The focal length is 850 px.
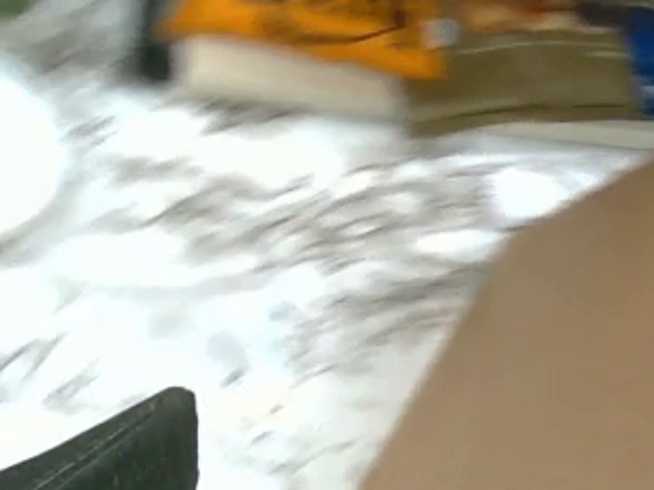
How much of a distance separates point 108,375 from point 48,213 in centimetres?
9.6

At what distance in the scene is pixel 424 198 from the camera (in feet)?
1.935

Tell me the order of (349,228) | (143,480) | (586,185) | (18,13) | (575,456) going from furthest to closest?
(586,185) > (349,228) > (18,13) > (575,456) > (143,480)

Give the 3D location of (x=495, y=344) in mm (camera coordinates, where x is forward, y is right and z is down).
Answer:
(465, 95, 56)

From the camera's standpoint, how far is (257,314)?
0.522 meters

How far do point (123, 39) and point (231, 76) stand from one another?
70 millimetres

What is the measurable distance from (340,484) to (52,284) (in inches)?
7.78

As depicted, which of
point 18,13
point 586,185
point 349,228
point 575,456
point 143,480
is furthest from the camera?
point 586,185

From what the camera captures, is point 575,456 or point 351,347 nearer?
point 575,456

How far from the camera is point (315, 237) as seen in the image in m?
0.551

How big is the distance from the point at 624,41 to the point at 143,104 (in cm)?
34.9

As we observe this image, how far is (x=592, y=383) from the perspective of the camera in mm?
353

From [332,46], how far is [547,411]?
27.4 cm

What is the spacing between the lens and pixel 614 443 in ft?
1.033

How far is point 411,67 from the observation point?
55.6cm

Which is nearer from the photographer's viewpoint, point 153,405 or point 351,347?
point 153,405

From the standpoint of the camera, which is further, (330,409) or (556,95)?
(556,95)

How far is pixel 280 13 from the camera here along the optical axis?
521 millimetres

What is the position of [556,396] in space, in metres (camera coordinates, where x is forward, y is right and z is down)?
(0.374, 0.105, 0.070)

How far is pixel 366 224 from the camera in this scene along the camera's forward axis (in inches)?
22.30

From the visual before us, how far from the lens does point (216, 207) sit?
535 mm

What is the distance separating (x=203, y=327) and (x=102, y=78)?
16.1 centimetres

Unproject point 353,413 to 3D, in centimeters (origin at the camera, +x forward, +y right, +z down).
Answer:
(52.1, 1.7, 10.5)
